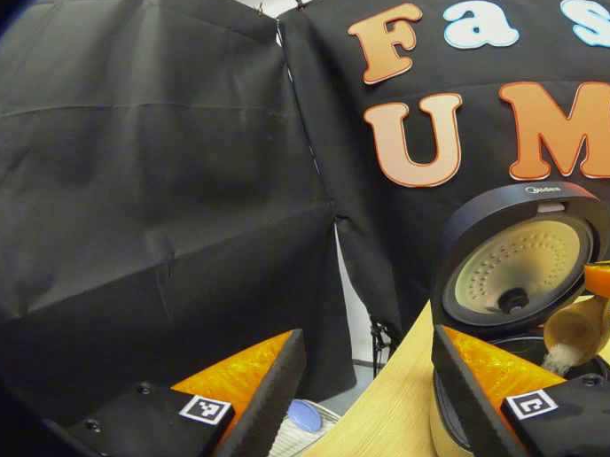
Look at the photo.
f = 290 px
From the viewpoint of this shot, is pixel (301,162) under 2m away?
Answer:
Yes.
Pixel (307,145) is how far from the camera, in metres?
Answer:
About 1.031m from the camera.
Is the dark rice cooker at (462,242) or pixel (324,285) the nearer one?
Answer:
Should be the dark rice cooker at (462,242).
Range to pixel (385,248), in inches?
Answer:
It's 42.0in away.
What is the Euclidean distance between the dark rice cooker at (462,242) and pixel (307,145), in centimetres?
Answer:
The distance is about 89.2cm.
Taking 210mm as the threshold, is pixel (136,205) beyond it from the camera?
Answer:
Yes.
